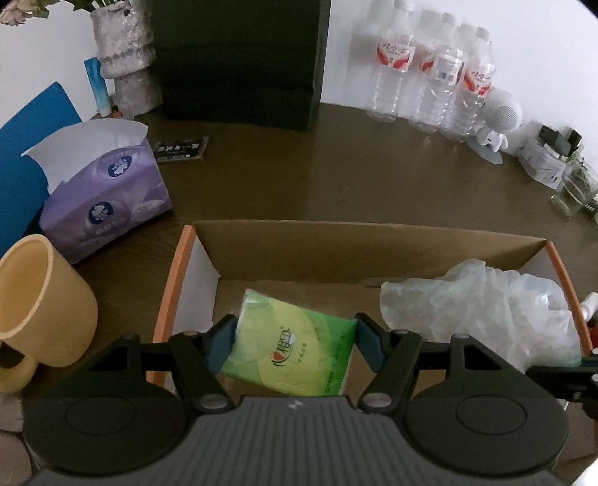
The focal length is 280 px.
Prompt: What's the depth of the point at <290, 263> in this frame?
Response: 8.6 inches.

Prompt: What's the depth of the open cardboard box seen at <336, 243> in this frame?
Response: 7.9 inches.

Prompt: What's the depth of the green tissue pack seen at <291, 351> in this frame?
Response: 5.5 inches.

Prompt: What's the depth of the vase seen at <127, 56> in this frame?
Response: 12.6 inches.

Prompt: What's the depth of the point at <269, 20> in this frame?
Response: 10.4 inches.

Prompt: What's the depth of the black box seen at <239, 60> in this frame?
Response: 12.5 inches.

